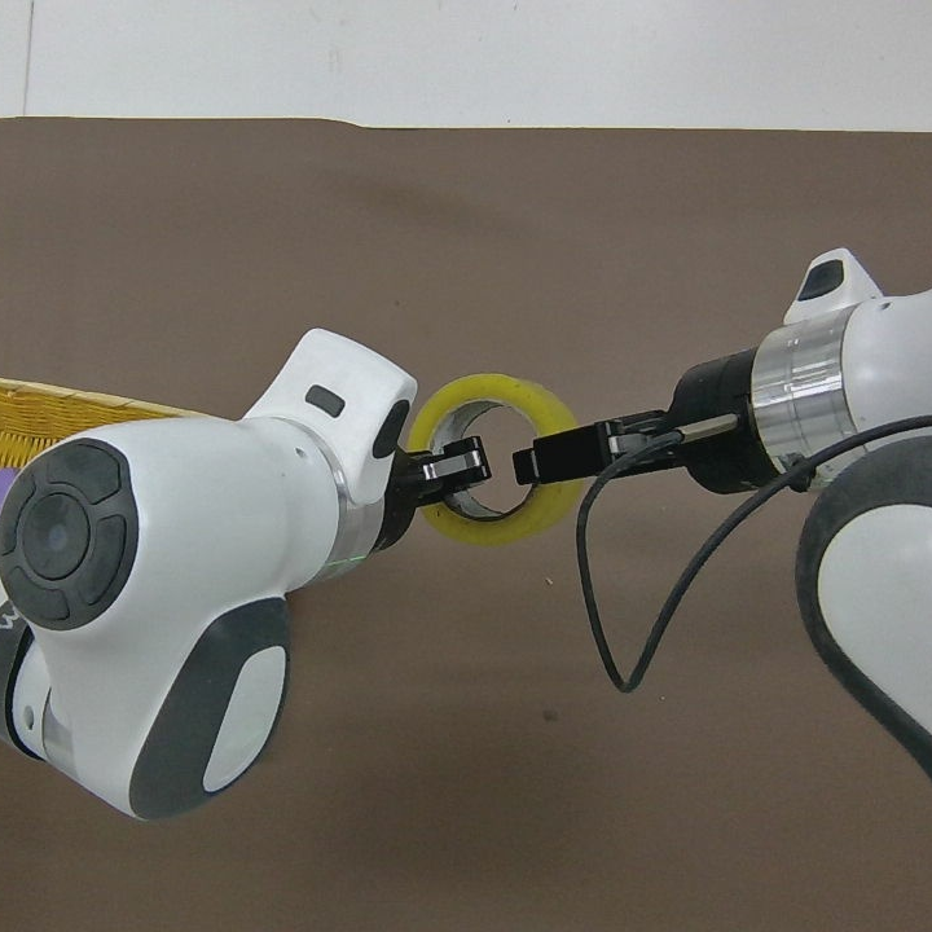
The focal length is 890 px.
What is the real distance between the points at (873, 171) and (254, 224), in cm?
65.1
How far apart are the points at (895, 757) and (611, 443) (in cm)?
59.0
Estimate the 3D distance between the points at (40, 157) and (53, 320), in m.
0.181
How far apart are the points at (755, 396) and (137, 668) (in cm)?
31.7
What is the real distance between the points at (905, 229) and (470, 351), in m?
0.476
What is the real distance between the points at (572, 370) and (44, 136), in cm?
60.0
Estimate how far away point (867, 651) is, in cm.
30.9
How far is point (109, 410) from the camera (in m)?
0.831
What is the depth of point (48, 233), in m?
0.908
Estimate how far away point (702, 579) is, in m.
0.860
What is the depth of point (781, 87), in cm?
94.2
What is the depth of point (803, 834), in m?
0.837
